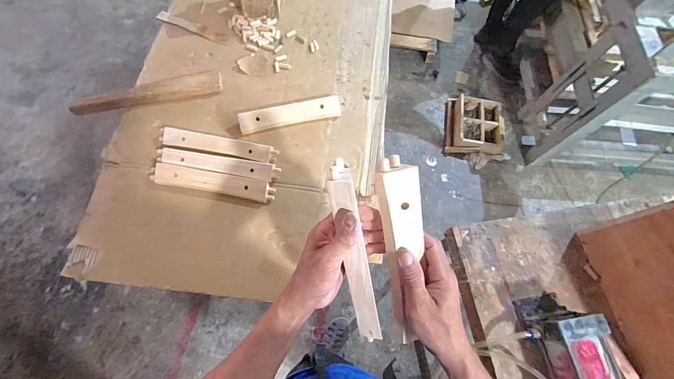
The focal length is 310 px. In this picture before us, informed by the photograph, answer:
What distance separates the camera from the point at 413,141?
172.2 cm

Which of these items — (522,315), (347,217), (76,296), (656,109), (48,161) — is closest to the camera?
(347,217)

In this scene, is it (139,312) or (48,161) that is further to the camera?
(48,161)

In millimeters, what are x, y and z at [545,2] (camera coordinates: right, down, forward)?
(1063, -956, 1579)

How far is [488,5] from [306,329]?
7.433 ft

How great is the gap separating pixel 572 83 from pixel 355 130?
4.092 ft

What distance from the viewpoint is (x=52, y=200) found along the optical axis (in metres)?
1.47

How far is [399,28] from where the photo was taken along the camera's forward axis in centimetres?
189.7

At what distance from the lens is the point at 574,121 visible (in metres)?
1.39

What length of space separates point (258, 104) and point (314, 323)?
0.97 m

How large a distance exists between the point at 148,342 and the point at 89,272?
0.85 meters

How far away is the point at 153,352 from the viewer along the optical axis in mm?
1267

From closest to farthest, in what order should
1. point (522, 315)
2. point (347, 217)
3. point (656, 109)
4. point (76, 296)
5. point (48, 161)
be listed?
point (347, 217), point (522, 315), point (656, 109), point (76, 296), point (48, 161)

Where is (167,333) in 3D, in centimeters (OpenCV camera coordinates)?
(-71.3, 60.6, 130.0)

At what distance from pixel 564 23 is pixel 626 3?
0.34 meters

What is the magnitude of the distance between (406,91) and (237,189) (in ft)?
4.82

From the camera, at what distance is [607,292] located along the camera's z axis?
648 mm

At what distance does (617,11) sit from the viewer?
1.21 m

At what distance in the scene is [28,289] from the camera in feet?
4.39

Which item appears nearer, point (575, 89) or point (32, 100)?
point (575, 89)

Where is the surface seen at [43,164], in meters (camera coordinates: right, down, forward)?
(-1.470, -0.125, 1.547)

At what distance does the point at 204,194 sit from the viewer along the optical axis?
69.2cm
